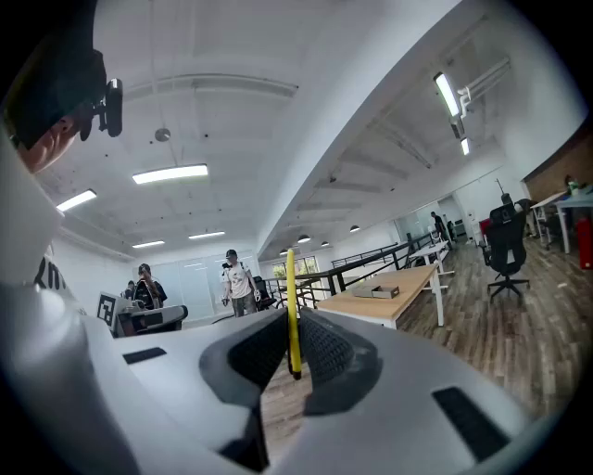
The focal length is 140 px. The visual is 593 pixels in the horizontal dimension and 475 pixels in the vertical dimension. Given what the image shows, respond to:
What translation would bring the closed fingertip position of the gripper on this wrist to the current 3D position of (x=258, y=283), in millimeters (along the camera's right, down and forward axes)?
(-1083, 1204, 3768)

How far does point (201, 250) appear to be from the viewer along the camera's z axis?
16.599ft

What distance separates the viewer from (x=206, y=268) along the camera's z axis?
4.925m

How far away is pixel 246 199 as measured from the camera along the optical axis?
14.739ft

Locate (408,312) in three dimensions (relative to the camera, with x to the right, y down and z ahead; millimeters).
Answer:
(1808, 1162, 1741)

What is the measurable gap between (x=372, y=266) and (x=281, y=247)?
536.9cm

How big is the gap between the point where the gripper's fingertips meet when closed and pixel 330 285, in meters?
1.667

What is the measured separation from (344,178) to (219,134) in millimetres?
4006

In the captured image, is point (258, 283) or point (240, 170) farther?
point (258, 283)

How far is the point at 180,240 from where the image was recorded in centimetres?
478.7

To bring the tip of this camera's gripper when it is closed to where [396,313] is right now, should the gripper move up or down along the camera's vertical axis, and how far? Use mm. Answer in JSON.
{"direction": "down", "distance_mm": 367}

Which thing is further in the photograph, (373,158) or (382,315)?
(373,158)

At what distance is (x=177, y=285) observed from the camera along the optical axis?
433.0cm

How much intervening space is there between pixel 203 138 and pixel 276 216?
2.118 metres

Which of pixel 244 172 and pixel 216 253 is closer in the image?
pixel 244 172

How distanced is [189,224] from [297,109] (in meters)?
5.271

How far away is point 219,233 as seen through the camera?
449.0 cm

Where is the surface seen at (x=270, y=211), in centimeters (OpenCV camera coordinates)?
(-63.3, -69.0, 337.8)

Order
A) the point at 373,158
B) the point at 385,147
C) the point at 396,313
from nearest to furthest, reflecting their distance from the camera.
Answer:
1. the point at 396,313
2. the point at 385,147
3. the point at 373,158

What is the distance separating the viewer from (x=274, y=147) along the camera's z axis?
2.491 meters

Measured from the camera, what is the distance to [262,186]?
365.3cm

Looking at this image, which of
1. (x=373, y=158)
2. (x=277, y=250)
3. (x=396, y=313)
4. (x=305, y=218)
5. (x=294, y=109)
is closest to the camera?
(x=396, y=313)

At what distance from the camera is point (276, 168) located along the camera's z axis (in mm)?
2569

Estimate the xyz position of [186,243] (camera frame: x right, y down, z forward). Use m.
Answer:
(-4.457, 0.145, 4.875)

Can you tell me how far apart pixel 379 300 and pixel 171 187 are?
4.648 m

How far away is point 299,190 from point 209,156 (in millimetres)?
2207

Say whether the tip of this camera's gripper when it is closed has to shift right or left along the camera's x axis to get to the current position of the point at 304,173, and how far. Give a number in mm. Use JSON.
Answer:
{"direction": "right", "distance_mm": 117}
